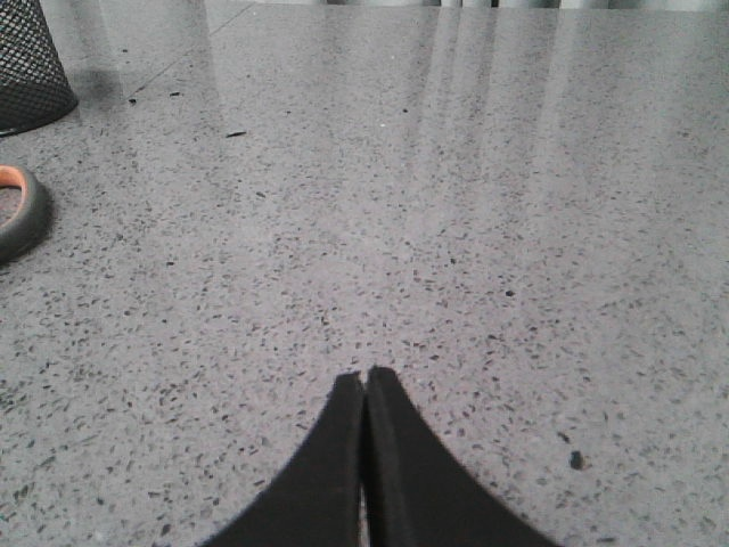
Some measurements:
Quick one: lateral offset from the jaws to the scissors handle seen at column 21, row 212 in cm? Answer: 14.6 centimetres to the left
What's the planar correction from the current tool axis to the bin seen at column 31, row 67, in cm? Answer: 19.0 centimetres to the left; 6.2 centimetres up
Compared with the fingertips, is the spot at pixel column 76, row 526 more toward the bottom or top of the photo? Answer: bottom
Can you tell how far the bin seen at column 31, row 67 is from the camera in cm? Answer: 32.1 centimetres
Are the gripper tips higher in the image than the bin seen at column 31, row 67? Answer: no
